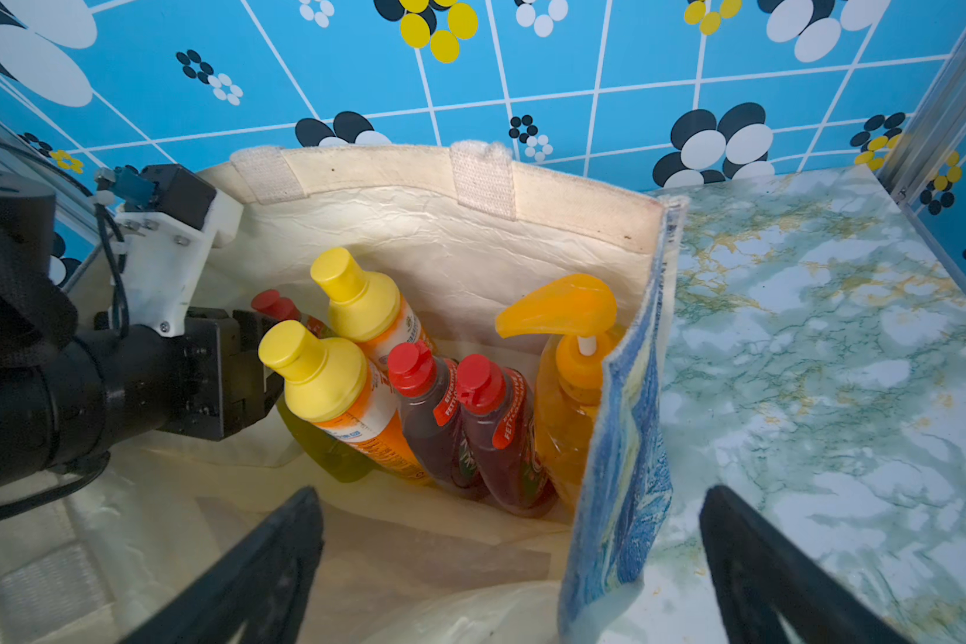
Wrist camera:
to point at the bag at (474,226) how must the gripper move in left right and up down
In cm, please. Round it. Reply in plain English. -> Relative to where the gripper currently aims, the bag lies 2 cm to the left and 1 cm up.
find the forward offset of the bag from the fingertips along the gripper's pointing direction
In cm, please. Round it. Reply in plain English. -> The forward distance from the fingertips along the approach axis to the bag is 16 cm.
